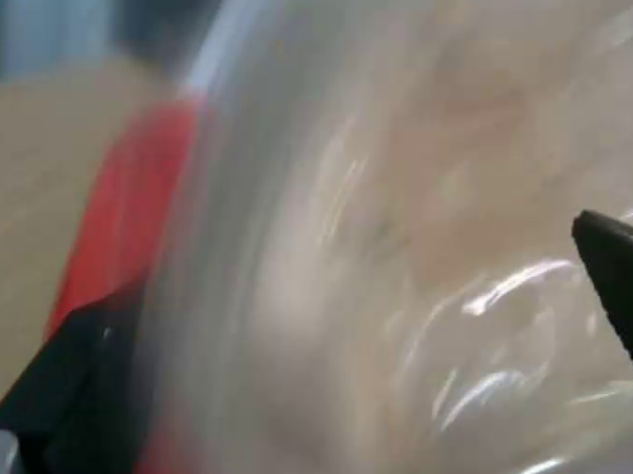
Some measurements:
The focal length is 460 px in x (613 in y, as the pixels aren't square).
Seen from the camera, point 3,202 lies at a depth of 17 inches.
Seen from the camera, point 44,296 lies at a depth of 15 inches.
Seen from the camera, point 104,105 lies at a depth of 22 inches.
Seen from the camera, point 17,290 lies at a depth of 15 inches.
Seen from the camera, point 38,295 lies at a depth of 15 inches.
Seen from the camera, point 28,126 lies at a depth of 20 inches.
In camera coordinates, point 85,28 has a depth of 32 inches.
